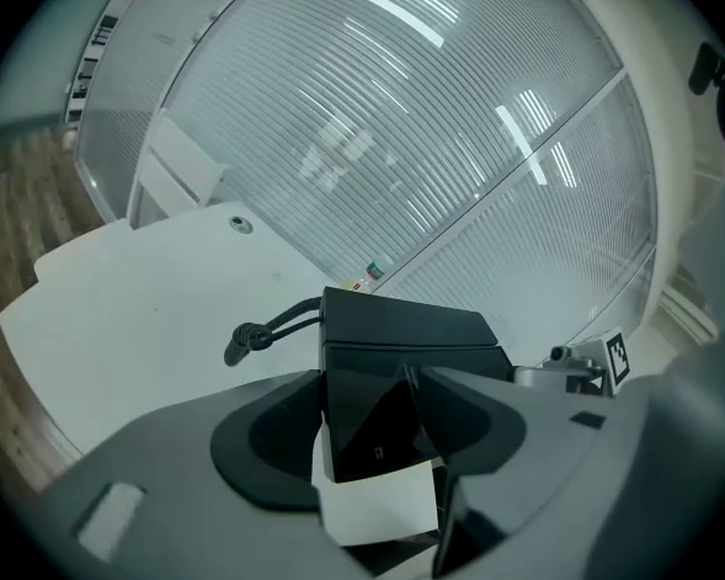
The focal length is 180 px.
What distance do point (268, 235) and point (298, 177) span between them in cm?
18.4

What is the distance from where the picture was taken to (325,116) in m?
0.368

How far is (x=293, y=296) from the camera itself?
0.417m

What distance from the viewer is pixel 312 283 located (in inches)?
19.50

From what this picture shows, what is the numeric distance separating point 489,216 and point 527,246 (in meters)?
0.204

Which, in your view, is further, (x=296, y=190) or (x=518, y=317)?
(x=518, y=317)

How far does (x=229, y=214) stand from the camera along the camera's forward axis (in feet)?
1.337

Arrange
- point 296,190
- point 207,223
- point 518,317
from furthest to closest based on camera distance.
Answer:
1. point 518,317
2. point 296,190
3. point 207,223

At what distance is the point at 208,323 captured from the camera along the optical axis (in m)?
0.242

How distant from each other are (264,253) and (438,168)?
1.683 ft

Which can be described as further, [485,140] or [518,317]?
[518,317]

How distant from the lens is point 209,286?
27.4cm

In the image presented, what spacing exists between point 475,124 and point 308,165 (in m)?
0.477

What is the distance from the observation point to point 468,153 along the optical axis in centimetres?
39.3

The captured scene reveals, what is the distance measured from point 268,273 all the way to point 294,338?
0.532 ft

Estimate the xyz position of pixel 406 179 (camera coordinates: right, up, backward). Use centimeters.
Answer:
(12.0, 30.3, -45.1)

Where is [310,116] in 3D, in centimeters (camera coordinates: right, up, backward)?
(-13.9, 45.5, -36.8)

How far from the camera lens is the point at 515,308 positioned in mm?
638

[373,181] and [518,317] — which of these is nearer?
[373,181]

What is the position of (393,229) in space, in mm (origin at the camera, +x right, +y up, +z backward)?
(91, 179, -529)

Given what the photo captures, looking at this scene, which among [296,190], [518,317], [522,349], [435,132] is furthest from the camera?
[522,349]

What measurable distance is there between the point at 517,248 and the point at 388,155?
1.698 ft

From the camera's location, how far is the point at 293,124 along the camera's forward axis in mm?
379
